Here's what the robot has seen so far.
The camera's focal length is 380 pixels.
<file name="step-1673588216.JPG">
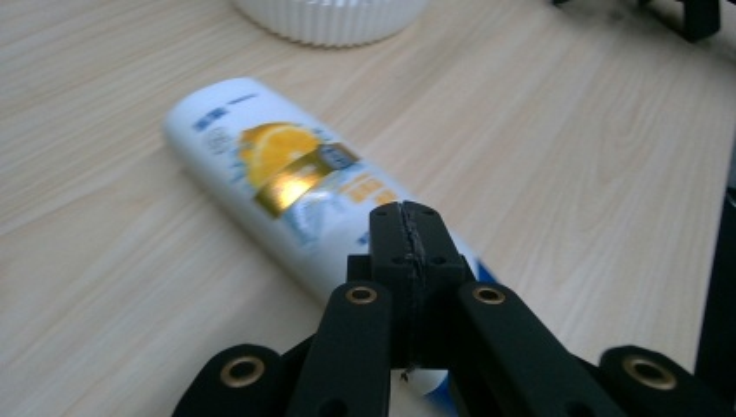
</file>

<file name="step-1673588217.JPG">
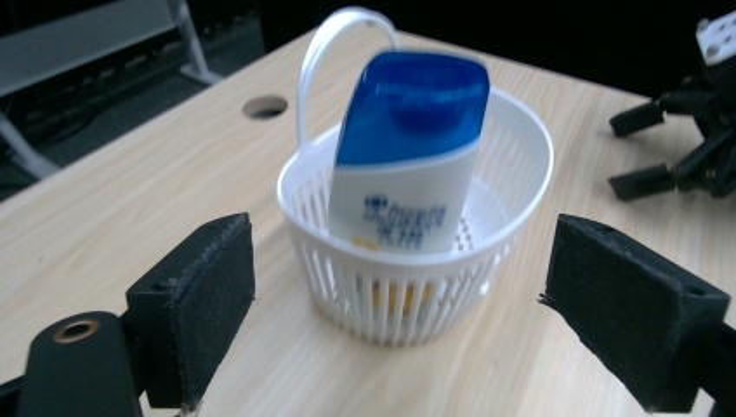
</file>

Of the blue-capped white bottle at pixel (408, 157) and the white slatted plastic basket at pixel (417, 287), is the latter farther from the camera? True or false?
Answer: True.
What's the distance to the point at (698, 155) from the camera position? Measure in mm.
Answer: 270
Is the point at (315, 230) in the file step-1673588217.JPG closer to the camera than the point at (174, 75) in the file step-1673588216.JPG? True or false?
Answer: True.
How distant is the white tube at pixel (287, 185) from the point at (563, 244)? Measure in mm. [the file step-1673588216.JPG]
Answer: 146
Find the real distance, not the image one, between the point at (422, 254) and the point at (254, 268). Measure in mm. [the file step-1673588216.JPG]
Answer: 101
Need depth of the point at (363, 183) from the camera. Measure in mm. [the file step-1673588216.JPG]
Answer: 148
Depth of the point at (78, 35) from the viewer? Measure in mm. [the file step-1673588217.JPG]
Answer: 1284
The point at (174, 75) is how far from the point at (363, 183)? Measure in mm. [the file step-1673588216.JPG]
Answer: 138
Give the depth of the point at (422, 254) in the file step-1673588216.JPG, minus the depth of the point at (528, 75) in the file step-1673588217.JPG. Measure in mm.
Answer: -377
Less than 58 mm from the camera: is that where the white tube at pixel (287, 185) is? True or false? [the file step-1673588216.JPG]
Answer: False.
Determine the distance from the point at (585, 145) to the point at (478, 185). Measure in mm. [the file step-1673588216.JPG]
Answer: 89
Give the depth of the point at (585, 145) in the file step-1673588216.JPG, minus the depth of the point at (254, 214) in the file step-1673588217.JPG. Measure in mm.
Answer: -67
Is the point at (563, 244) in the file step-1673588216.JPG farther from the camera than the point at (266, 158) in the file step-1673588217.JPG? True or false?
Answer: False.
